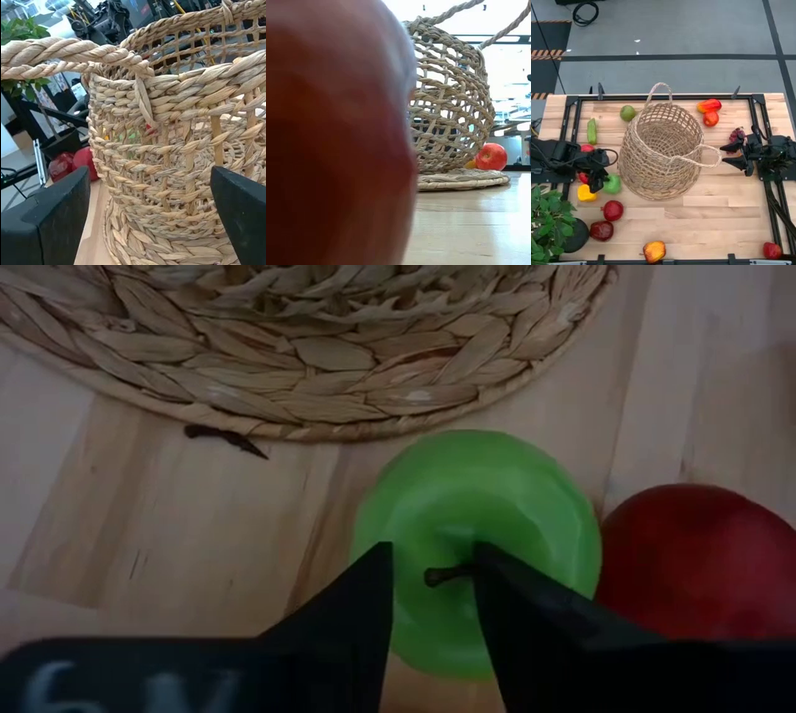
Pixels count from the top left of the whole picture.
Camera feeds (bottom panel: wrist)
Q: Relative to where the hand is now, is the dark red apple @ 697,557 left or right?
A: right
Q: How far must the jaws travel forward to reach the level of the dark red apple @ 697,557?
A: 1.3 inches
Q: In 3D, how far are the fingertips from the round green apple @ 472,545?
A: 0.5 inches
